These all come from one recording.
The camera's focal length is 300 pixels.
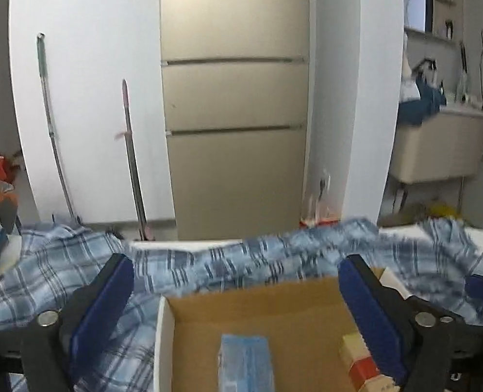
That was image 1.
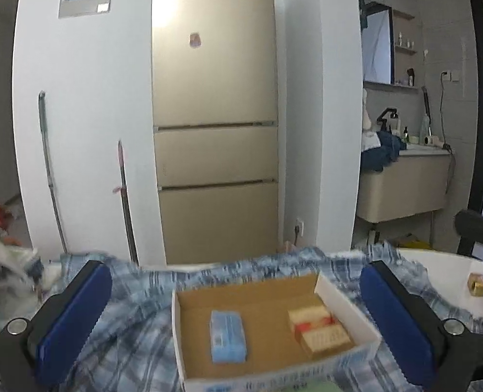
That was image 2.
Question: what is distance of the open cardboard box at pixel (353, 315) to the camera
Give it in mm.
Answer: 371 millimetres

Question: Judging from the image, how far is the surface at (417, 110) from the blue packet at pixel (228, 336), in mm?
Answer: 2263 millimetres

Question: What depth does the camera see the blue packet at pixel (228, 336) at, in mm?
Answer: 351 millimetres

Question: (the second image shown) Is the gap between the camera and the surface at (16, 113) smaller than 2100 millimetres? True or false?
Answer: true

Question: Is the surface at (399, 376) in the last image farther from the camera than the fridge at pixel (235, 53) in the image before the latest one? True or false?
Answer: false

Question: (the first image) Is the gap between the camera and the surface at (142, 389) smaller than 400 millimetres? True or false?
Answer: true

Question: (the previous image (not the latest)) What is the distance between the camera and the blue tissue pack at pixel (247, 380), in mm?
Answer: 201 millimetres

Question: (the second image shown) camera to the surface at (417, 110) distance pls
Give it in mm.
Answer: 1953 millimetres

